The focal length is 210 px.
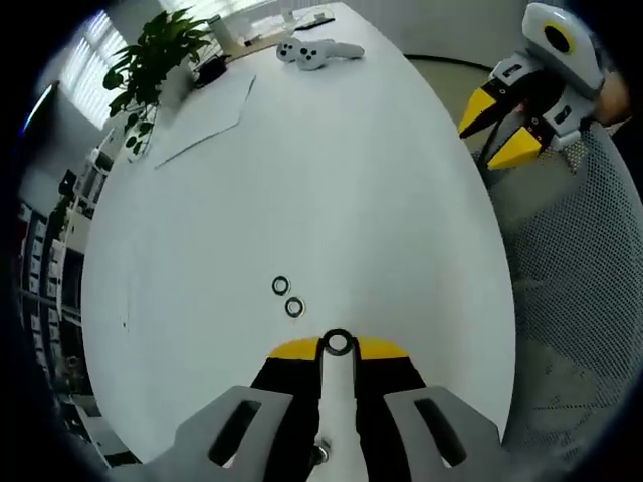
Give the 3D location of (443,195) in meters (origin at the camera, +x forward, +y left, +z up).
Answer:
(0.191, -0.113, 0.050)

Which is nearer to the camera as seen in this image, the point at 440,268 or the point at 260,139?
the point at 440,268

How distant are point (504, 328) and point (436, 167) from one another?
18.4 centimetres

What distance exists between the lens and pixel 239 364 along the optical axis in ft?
0.596

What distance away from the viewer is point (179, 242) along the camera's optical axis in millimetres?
244

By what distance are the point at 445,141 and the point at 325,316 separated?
24.0 cm

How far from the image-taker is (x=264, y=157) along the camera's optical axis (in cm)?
25.2

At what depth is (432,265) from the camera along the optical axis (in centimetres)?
17.5

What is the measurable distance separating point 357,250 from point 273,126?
0.223 m

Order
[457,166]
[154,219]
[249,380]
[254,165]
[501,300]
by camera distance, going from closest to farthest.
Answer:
[501,300], [249,380], [457,166], [254,165], [154,219]

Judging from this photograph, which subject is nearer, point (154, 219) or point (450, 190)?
point (450, 190)

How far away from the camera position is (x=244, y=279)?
0.680 feet

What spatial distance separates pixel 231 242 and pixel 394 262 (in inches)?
6.92

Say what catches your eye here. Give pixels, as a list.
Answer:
- washer (338,344)

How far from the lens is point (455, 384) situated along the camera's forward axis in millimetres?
138

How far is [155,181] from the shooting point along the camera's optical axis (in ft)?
1.029

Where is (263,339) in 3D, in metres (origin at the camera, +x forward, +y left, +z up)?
(0.185, 0.067, -0.093)

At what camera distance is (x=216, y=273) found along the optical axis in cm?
21.6
